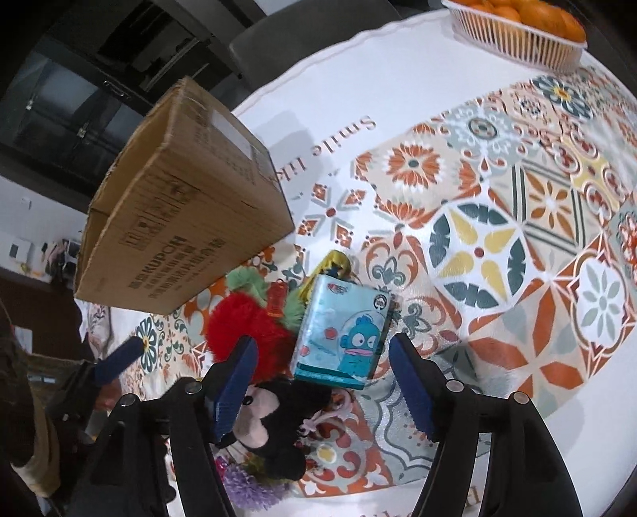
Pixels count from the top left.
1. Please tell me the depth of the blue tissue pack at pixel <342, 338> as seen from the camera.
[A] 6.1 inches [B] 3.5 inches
A
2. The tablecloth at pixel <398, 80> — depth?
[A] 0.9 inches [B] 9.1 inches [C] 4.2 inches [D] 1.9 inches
B
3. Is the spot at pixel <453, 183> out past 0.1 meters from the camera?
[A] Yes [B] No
A
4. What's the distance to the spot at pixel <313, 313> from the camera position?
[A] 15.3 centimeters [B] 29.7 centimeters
A
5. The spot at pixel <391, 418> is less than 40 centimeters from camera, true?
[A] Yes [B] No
A
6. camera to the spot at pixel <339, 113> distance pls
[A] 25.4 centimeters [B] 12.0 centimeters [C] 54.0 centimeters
A
